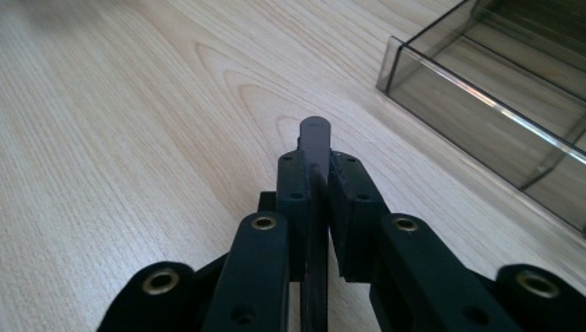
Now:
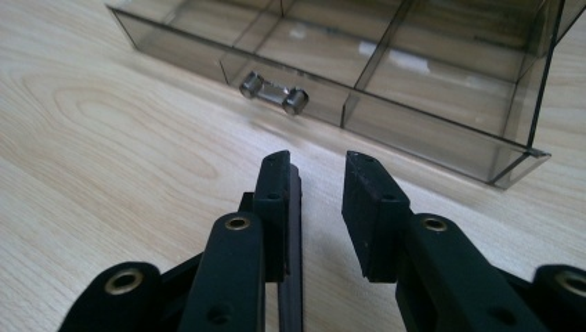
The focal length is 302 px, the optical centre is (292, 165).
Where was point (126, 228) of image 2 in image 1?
out of view
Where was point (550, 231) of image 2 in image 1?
out of view
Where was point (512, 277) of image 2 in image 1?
on the gripper
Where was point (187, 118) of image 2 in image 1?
[460, 223]
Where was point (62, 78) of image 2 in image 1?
[286, 100]
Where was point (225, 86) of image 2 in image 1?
[512, 189]
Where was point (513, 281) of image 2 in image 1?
on the gripper
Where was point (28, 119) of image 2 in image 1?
[244, 146]
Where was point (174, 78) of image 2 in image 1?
[435, 150]
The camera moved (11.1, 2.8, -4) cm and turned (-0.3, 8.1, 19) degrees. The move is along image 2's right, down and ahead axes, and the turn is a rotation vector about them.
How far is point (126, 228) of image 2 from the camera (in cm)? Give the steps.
Same point in image 1: out of view, so can't triangulate
Depth ≈ 13.4 cm
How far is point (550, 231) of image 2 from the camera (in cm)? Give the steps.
Same point in image 1: out of view, so can't triangulate
Depth ≈ 12.3 cm
